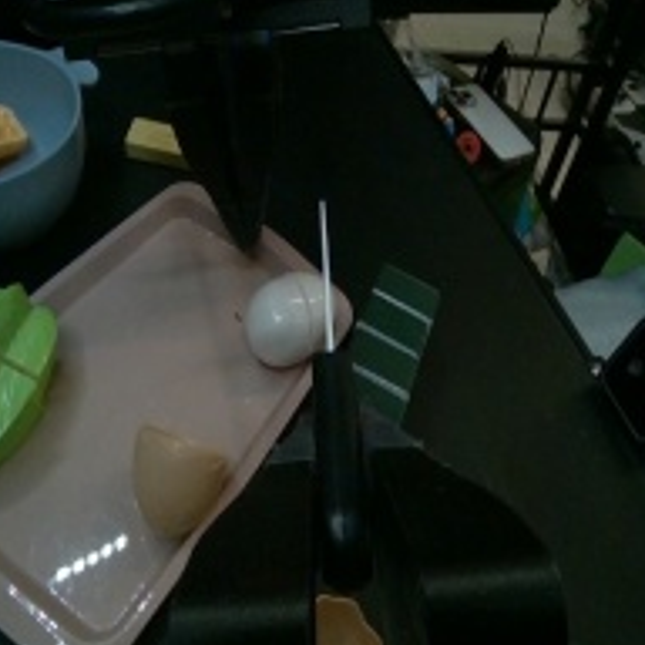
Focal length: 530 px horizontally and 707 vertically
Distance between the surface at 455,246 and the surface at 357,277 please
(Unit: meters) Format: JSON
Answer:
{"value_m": 0.10}
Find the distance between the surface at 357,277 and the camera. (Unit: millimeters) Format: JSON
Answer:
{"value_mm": 417}
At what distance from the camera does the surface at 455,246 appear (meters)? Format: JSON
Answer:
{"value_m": 0.46}
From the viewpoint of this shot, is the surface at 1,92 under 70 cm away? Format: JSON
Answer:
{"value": true}
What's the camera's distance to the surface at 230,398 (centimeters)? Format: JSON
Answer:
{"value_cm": 33}
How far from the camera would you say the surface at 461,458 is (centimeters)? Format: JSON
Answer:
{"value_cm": 34}
